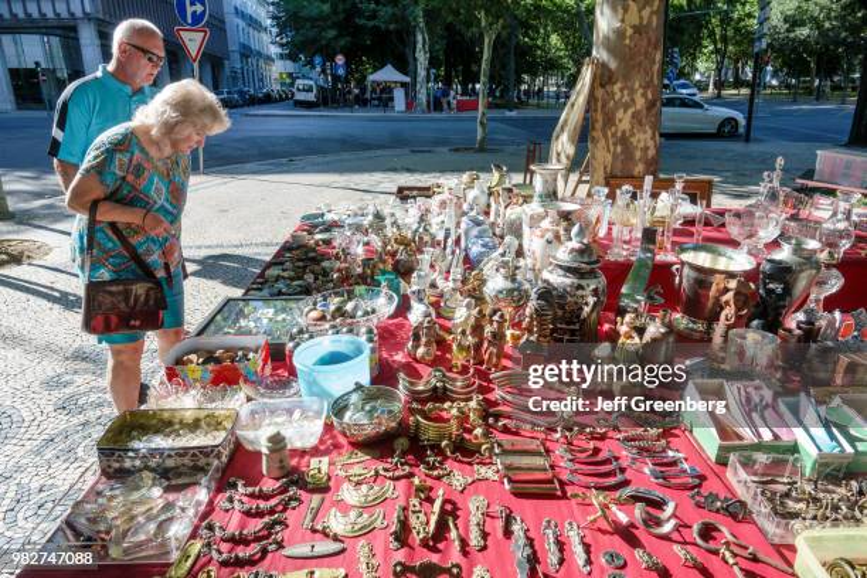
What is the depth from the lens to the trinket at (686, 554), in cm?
119.5
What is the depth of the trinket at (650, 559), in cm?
118.4
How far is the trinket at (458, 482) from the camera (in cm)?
143.4
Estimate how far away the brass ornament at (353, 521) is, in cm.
128.1
